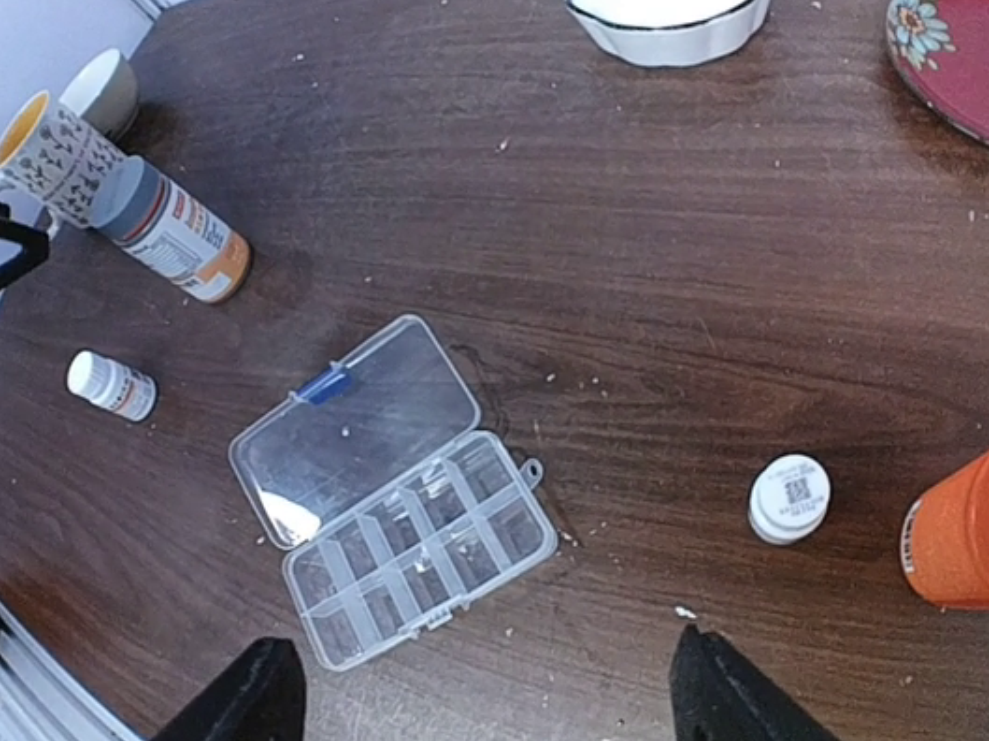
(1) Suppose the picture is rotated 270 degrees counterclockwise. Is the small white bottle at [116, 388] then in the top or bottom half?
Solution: top
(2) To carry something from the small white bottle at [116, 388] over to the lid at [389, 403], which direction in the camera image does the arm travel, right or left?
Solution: right
